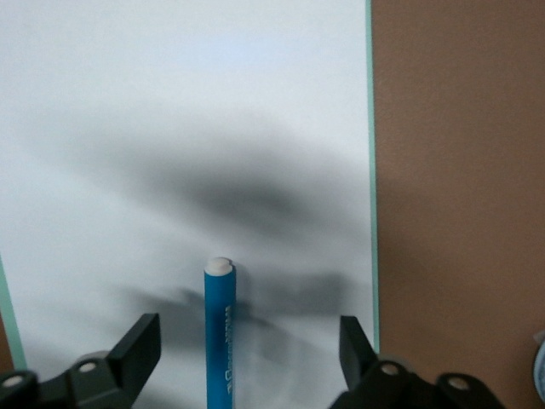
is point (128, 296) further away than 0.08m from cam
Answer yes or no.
Yes.
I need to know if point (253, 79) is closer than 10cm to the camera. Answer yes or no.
No.
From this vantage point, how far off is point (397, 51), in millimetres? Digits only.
171
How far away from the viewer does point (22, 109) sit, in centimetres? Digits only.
17.3
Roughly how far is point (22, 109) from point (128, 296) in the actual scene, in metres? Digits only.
0.116
